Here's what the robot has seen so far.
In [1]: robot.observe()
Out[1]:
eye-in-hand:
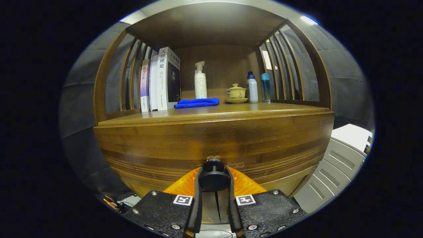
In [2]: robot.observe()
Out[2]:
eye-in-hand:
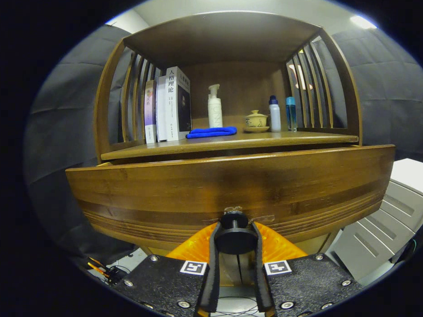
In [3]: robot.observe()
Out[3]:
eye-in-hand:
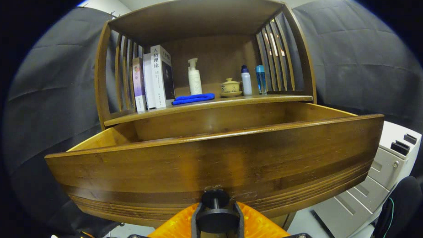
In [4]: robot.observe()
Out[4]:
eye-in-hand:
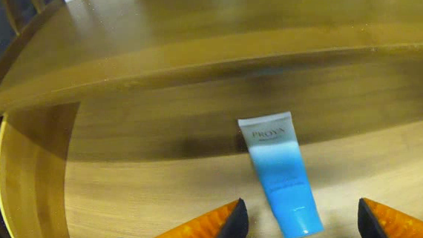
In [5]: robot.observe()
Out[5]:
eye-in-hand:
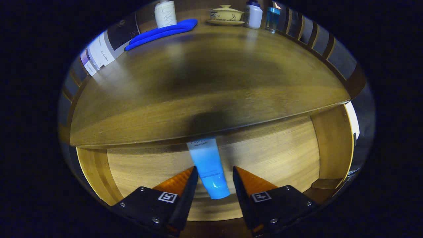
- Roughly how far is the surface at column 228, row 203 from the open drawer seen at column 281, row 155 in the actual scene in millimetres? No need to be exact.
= 132
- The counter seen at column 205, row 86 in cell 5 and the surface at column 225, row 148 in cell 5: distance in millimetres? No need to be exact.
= 127
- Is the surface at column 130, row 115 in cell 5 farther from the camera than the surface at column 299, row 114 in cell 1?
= Yes
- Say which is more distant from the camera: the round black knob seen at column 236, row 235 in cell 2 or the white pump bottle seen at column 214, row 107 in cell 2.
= white pump bottle
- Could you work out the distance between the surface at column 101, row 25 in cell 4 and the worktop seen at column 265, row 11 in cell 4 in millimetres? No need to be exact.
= 135
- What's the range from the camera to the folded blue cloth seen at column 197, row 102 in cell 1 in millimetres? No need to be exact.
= 336
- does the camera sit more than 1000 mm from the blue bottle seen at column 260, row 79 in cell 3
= No
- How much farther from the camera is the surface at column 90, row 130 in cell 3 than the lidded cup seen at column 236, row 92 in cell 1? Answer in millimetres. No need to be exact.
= 408
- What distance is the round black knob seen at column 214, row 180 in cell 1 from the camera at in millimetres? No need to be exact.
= 107
